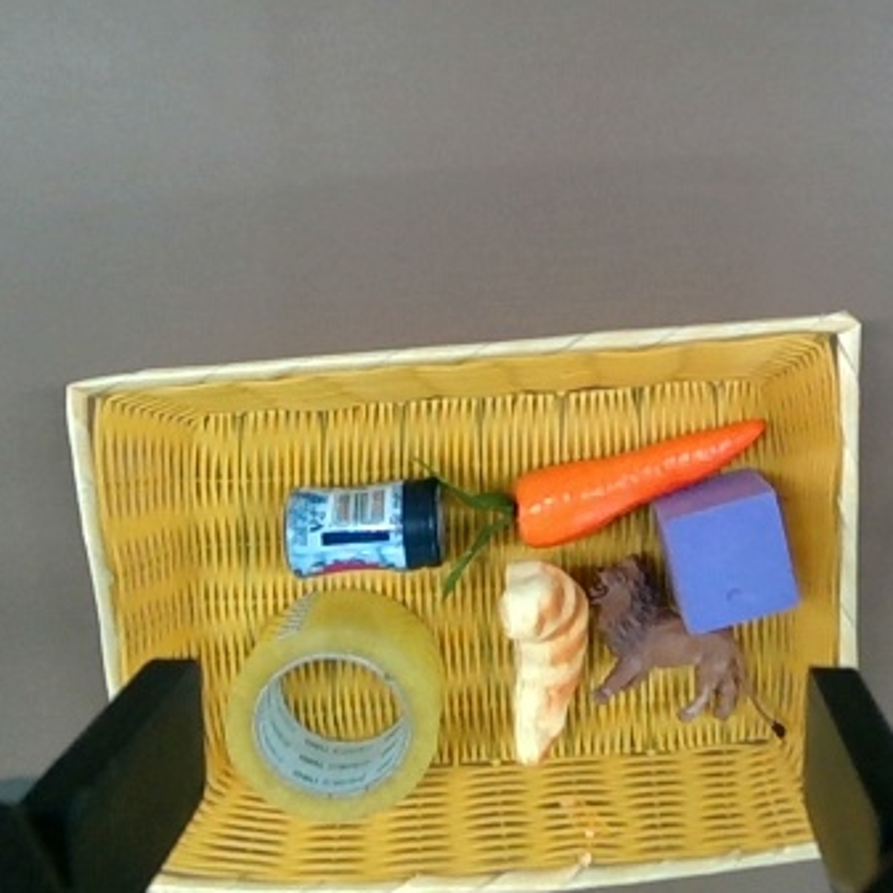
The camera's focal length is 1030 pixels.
Taking rightward in the camera view as positive, is the sideways position of the tape at (337, 624) minus that of the gripper negative or positive? Negative
If the gripper shifted slightly left, as seen from its camera, would its distance to the tape at (337, 624) become larger or smaller? Smaller
